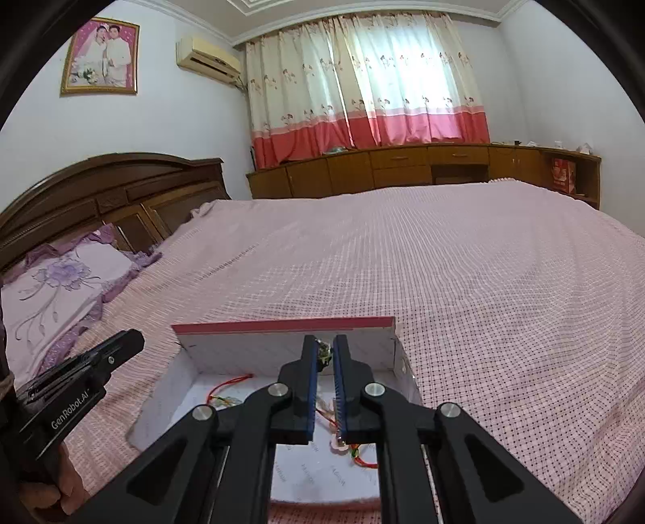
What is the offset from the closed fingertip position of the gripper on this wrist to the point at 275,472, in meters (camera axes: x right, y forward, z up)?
(-0.045, 0.043, -0.139)

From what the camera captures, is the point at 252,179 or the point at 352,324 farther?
the point at 252,179

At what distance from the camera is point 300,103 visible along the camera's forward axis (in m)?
1.956

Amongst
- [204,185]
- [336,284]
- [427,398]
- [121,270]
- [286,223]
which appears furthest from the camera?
[204,185]

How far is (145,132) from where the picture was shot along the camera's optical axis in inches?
37.88

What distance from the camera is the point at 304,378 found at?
0.093 metres

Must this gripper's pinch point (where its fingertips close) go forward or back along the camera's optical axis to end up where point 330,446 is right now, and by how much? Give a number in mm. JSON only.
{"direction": "forward", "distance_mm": 63}

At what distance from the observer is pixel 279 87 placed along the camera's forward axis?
1.899m

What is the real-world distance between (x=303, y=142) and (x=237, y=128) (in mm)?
660

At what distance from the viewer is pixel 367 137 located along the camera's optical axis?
2035mm

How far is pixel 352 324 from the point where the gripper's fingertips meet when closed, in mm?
108

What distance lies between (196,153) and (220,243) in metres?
1.129

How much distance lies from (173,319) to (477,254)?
0.633 meters

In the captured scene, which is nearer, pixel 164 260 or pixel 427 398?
pixel 427 398

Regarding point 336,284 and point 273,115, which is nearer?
point 336,284

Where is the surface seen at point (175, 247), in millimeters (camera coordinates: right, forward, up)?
(-528, 762, 116)

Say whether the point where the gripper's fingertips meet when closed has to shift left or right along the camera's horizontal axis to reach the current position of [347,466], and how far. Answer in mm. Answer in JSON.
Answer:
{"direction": "right", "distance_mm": 20}

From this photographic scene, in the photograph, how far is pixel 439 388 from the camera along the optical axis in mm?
219

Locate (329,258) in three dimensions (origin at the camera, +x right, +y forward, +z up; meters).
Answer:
(0.014, 0.552, 0.048)

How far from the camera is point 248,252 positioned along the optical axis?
0.709 m

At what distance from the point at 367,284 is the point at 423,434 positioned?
1.205ft

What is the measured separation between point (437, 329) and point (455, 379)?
0.279 ft

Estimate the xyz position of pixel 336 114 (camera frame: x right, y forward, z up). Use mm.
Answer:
(124, 1963, 1568)

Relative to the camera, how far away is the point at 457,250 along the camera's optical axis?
1.497 ft

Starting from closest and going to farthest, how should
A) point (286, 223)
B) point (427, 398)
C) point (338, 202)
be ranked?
point (427, 398) → point (286, 223) → point (338, 202)

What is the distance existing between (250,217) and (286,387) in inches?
41.29

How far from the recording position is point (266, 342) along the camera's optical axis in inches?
10.39
